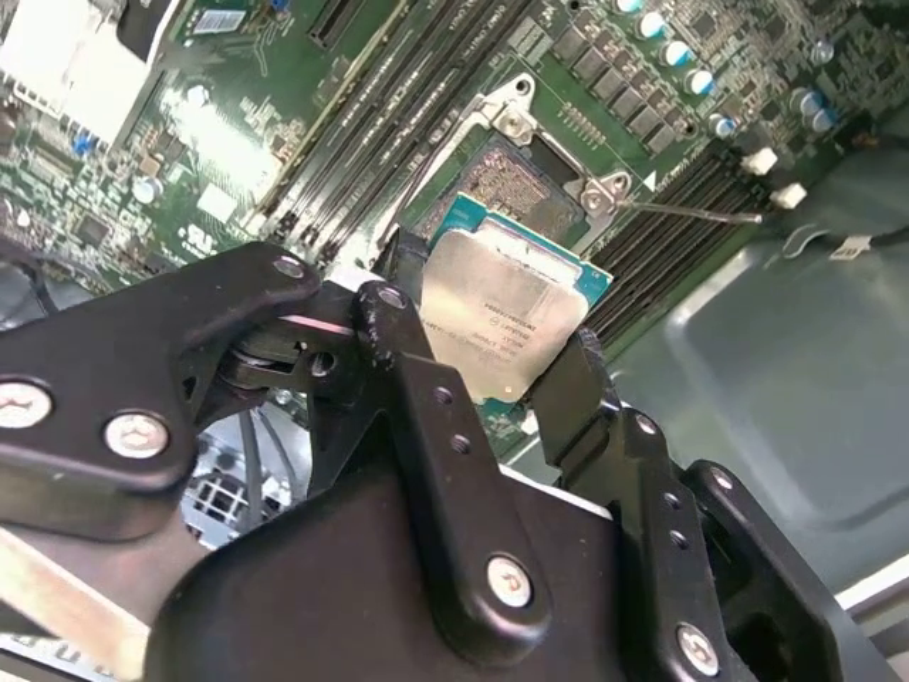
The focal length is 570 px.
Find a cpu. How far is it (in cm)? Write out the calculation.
Location: (504, 314)
Edges: (425, 269), (562, 348)
Span in the image = sqrt((562 - 425)^2 + (348 - 269)^2) = 158 px
Real span: about 4.2 cm
Depth = focal length * real span / span in the image = 570 * 4.2 / 158 = 15.2 cm
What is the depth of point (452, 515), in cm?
6.7
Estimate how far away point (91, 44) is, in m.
0.200
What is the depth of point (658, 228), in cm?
24.2
